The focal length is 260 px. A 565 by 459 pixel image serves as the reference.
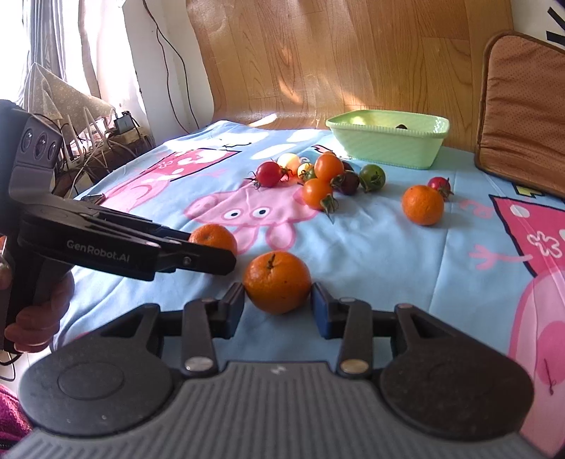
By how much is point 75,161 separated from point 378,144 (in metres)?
0.816

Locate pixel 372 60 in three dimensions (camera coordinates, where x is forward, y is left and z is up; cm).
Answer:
(40.2, -18.2, 31.3)

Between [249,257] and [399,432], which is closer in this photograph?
[399,432]

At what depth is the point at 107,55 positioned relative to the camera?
2.202 ft

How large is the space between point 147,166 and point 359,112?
0.442 metres

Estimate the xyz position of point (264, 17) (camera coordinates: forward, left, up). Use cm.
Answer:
(46.4, 2.5, 47.9)

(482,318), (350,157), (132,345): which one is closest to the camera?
(132,345)

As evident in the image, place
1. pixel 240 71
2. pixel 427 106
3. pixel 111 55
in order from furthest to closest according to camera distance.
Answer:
pixel 111 55 > pixel 240 71 > pixel 427 106

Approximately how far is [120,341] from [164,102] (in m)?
0.872

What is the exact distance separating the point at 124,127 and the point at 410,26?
800 mm

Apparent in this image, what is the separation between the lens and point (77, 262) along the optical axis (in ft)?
0.333

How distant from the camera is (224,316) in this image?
9.6 centimetres

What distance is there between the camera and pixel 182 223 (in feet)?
0.913

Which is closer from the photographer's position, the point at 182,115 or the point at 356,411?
the point at 356,411

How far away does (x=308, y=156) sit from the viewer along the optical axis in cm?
37.4

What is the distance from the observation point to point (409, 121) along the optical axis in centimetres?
39.8

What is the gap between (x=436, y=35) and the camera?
0.292 metres

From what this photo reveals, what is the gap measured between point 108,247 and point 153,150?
22.51 inches

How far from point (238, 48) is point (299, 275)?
64.5 cm

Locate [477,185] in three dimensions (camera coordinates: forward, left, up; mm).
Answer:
(247, -244, 50)

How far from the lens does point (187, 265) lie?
6.11 inches

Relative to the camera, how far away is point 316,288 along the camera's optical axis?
0.128 metres
